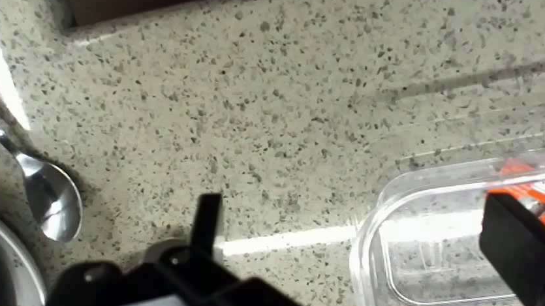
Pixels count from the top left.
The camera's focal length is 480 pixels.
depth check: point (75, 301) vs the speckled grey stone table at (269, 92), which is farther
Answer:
the speckled grey stone table at (269, 92)
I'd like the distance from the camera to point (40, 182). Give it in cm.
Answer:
31.0 cm
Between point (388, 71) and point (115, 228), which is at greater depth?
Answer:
point (115, 228)
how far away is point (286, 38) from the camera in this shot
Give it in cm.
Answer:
28.1 cm
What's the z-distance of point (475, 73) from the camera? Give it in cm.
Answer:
27.7 cm
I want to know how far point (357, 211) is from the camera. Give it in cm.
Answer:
30.9 cm
